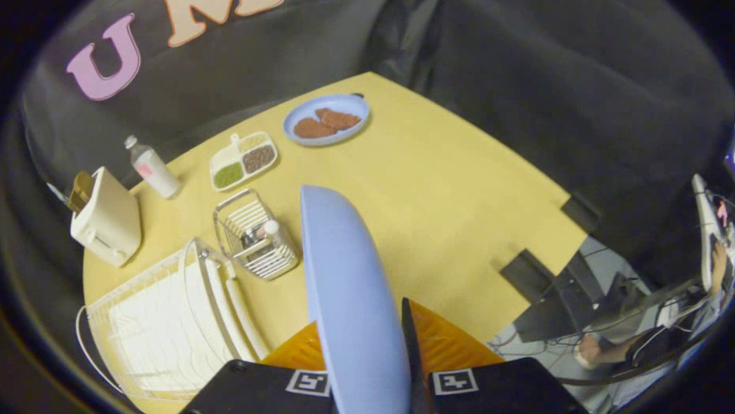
**Tell me the distance from the camera to the spot at [565, 172].**
The depth is 70.8 cm.

**If I drew a straight line from the spot at [568, 123] to the spot at [269, 330], how long would it be?**
approx 97.2 cm

**Figure out whether the spot at [269, 330] or the spot at [475, 117] is nearer the camera.**
The spot at [269, 330] is closest.

**Straight-line distance, the spot at [255, 113] to the spot at [475, 117]?**
Close to 86.4 cm.

**Which is farther from the spot the photo was taken from, the spot at [255, 113] or the spot at [568, 123]?**
The farther one is the spot at [255, 113].

**So how far away from us is the spot at [345, 137] in this picture?**
Roughly 53.2 cm.

**Along the viewing direction, how far away is the spot at [333, 154]?**
Its depth is about 51.9 cm.

